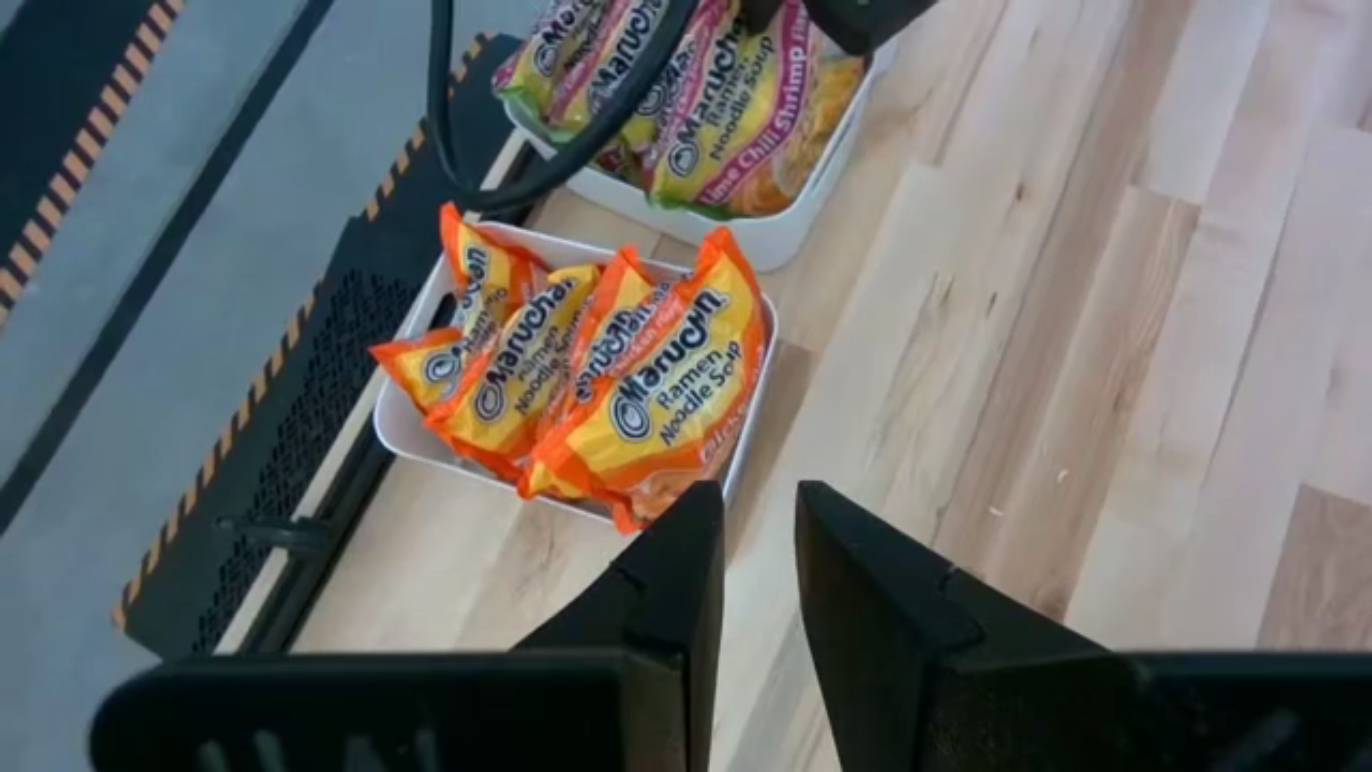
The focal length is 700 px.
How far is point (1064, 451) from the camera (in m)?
0.39
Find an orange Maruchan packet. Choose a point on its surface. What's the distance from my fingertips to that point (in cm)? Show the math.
Where the fingertips would meet: at (757, 514), depth ≈ 11.0 cm
Orange Maruchan packet: at (639, 440), depth ≈ 31.0 cm
Ahead = object depth − fingertip depth = 31.0 − 11.0 = 20.0 cm
Right of the fingertips ≈ -3.4 cm
Down from the fingertips ≈ 0.2 cm
Distance = √(ahead² + right² + down²) = √(20.0² + (-3.4)² + 0.2²) = 20.3 cm
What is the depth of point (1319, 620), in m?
0.35
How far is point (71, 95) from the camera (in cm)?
170.8
